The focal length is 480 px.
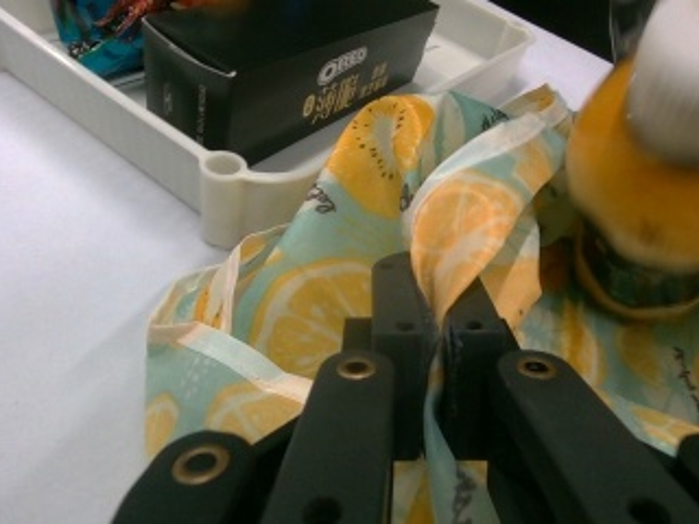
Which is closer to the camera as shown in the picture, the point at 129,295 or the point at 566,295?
the point at 129,295

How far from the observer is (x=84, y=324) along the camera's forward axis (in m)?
0.162

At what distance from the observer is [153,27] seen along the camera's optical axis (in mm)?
191

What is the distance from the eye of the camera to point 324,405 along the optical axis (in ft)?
0.210

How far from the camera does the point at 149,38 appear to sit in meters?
0.194

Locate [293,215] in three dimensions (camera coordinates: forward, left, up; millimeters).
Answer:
(197, 23, 19)

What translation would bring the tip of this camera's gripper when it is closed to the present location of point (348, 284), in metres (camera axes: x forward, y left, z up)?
(0.005, 0.016, 0.002)

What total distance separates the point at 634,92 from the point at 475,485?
9.7cm

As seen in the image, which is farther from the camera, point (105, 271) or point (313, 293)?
point (105, 271)

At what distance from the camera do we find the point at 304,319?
118 mm

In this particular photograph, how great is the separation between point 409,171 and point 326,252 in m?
0.030

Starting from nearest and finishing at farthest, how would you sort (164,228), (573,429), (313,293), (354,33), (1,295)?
(573,429), (313,293), (1,295), (164,228), (354,33)

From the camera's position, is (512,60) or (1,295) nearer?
(1,295)

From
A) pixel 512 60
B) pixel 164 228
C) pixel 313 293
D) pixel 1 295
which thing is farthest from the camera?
pixel 512 60

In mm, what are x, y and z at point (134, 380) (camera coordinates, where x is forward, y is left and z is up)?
(153, 68, -38)

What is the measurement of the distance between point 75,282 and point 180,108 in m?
0.082

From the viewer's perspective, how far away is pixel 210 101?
19.2 centimetres

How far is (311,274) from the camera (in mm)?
117

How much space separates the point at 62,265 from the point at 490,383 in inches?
6.38

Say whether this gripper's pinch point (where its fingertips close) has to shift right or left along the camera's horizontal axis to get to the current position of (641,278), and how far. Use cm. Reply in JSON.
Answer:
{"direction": "right", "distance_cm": 10.4}

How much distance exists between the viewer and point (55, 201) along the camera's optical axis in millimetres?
193

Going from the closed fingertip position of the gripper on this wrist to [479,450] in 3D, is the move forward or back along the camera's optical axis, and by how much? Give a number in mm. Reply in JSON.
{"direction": "back", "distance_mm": 34}

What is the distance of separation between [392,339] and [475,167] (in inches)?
2.09

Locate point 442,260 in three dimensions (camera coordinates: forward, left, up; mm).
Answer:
(95, -19, 0)

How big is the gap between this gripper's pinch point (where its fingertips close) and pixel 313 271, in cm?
2.5

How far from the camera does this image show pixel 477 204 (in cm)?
9.9

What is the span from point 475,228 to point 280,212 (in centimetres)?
11.1
